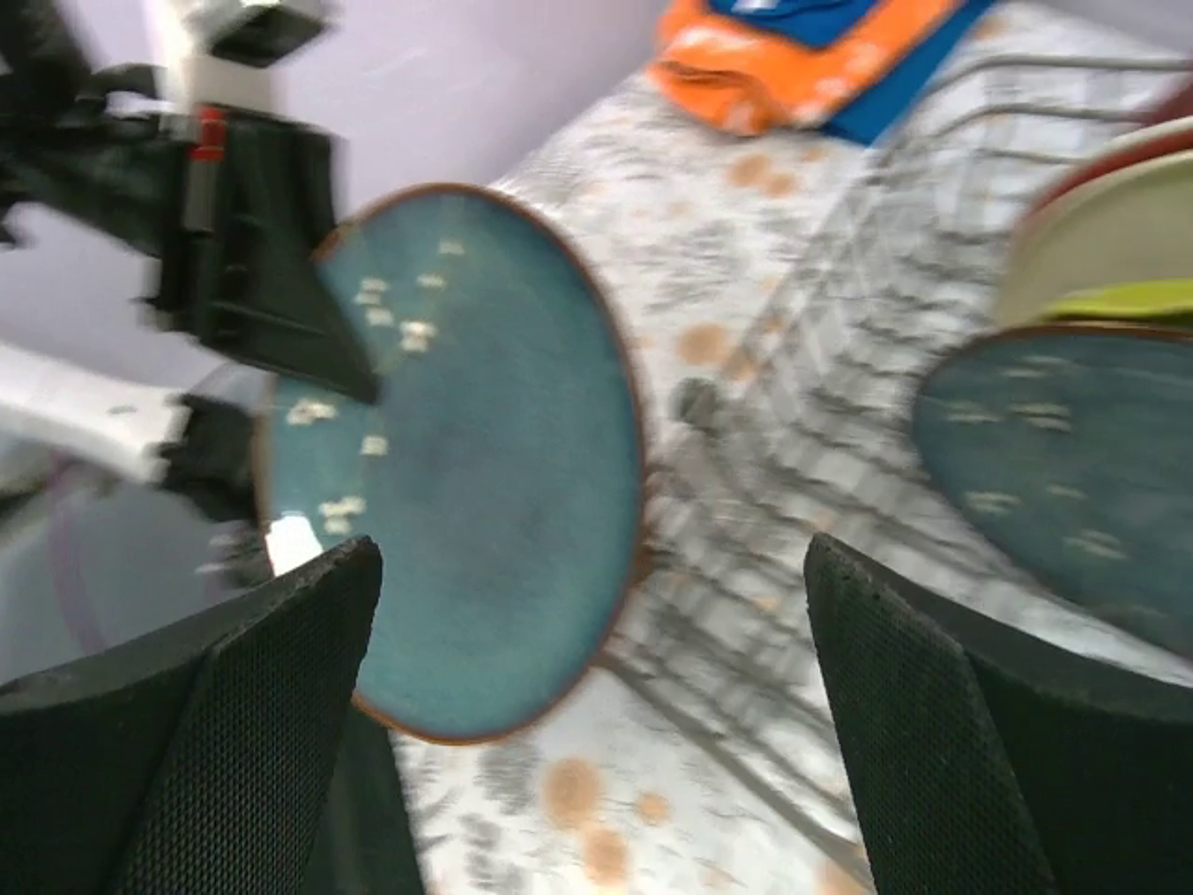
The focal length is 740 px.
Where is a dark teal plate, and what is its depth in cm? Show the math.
Position in the image: (491, 474)
Endpoints: (381, 718), (535, 219)
Size in pixels = sqrt((535 - 381)**2 + (718 - 219)**2) = 522 px
Actual size ~ 20.3 cm
Distance = focal length * actual size / size in pixels = 740 * 20.3 / 522 = 28.8 cm
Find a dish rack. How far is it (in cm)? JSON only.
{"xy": [780, 457], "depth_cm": 47.9}
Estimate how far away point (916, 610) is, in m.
0.100
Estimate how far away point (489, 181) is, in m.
0.849
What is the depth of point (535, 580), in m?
0.260
